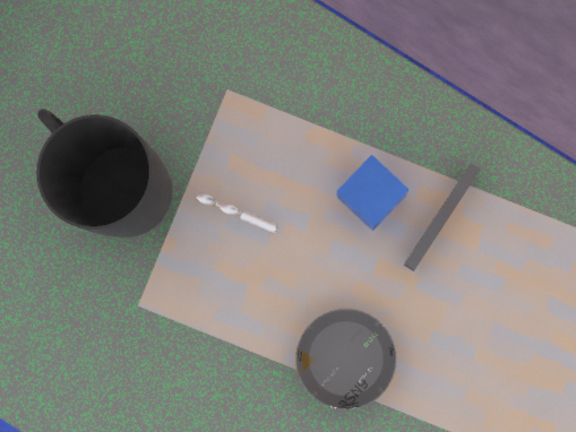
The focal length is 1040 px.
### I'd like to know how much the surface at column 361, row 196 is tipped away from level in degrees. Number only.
0

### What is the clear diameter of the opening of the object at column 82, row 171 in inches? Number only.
3.7

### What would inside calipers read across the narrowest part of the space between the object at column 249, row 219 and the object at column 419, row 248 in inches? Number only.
5.0

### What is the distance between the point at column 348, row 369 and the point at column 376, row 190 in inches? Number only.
6.9

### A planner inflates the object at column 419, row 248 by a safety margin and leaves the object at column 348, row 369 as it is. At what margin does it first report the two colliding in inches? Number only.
2.3

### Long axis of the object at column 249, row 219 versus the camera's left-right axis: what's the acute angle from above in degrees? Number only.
24

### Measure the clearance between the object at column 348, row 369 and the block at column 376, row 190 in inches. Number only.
3.1

